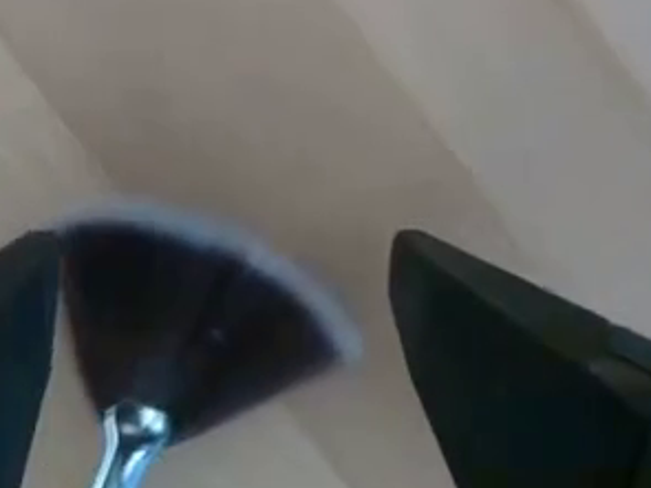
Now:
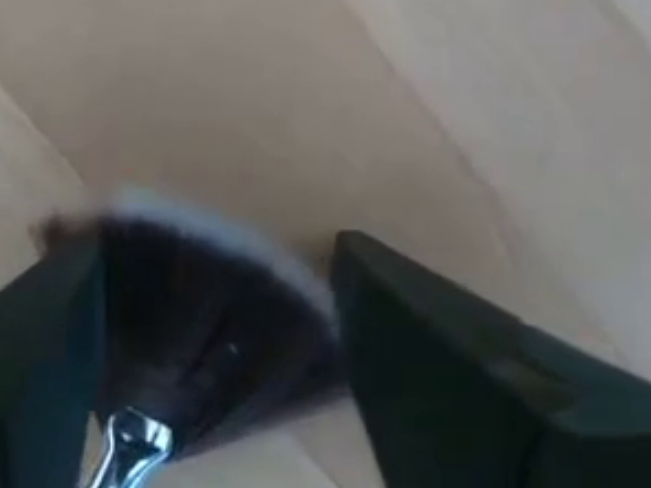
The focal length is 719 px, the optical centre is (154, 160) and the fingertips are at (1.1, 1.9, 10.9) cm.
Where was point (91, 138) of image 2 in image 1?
[123, 148]
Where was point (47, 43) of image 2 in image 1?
[85, 62]
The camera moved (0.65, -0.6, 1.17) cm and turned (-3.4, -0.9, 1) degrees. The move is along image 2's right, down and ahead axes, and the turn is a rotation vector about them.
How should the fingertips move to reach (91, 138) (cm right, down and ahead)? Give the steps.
Match in image 1: (123, 148)
Lens distortion: small
With the camera's turn undone = (123, 148) rotated by (3.4, 0.9, -1) degrees = (134, 106)
Shift in x = 134 - 91 = 43 px
Pixels from centre = 134 - 154 = -20 px
Depth = (focal length · move right - pixels from centre · move ahead) / shift = (719 · 0.65 - (-20) · 1.17) / 43 = (467.35 - (-23.4)) / 43 = 490.75 / 43 = 11.4 cm
Right of the camera = (x - centre x) · depth / focal length = (91 - 154) · 11.4 / 719 = -1.0 cm
Down from the camera = (y - centre y) · depth / focal length = (138 - 160) · 11.4 / 719 = -0.3 cm
Offset = (right, down, depth) - fingertips = (-1.0, -0.3, 11.4) - (1.1, 1.9, 10.9) = (-2.1, -2.2, 0.5) cm
Between the fingers? no
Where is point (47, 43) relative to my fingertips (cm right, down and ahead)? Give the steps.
Match in image 1: (85, 62)
Lens distortion: small
With the camera's turn undone = (85, 62) rotated by (3.4, 0.9, -1) degrees = (94, 19)
Shift in x = 94 - 47 = 47 px
Pixels from centre = 94 - 154 = -60 px
Depth = (focal length · move right - pixels from centre · move ahead) / shift = (719 · 0.65 - (-60) · 1.17) / 47 = (467.35 - (-70.2)) / 47 = 537.55 / 47 = 11.4 cm
Right of the camera = (x - centre x) · depth / focal length = (47 - 154) · 11.4 / 719 = -1.7 cm
Down from the camera = (y - centre y) · depth / focal length = (43 - 160) · 11.4 / 719 = -1.9 cm
Offset = (right, down, depth) - fingertips = (-1.7, -1.9, 11.4) - (1.1, 1.9, 10.9) = (-2.8, -3.8, 0.5) cm
Between the fingers? no
